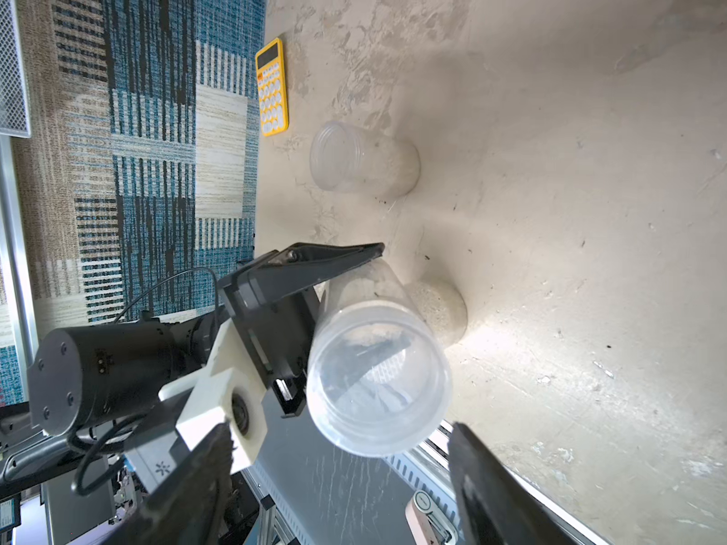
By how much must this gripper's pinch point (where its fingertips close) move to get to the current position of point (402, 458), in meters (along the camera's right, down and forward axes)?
(0.062, 0.205, 0.364)

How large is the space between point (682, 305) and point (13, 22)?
782 mm

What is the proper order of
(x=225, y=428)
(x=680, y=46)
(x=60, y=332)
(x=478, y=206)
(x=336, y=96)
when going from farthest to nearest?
(x=336, y=96)
(x=478, y=206)
(x=680, y=46)
(x=60, y=332)
(x=225, y=428)

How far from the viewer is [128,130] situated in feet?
1.72

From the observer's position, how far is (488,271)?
0.34 m

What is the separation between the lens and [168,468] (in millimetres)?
120

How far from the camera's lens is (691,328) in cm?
24.7

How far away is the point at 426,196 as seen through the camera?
380mm

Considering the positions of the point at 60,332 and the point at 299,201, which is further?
the point at 299,201

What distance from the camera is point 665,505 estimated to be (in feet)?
0.89

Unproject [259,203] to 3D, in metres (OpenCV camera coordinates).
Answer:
(-0.230, -0.142, 0.656)

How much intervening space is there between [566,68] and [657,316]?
20.4cm

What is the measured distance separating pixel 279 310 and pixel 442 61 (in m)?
0.32

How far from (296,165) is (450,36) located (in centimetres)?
30.7

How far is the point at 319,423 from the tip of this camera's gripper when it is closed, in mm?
25

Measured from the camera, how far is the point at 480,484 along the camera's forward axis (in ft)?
0.26

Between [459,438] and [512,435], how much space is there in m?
0.31

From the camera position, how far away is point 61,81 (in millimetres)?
445

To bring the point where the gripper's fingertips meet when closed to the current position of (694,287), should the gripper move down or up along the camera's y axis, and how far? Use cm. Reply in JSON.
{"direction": "up", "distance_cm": 4.0}

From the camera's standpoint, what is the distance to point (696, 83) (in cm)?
23.0

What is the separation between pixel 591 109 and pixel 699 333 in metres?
0.18

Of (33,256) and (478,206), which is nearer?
(478,206)

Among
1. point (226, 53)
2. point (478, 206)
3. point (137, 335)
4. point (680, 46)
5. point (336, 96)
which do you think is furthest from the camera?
point (226, 53)

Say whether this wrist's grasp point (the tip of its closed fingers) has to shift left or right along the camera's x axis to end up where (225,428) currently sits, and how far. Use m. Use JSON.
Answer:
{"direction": "left", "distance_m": 0.035}

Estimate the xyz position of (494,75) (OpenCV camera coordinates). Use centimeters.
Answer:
(12.9, -18.3, 31.4)

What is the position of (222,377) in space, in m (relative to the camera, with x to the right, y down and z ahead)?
(-0.065, 0.045, 0.136)

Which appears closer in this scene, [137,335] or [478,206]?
[137,335]
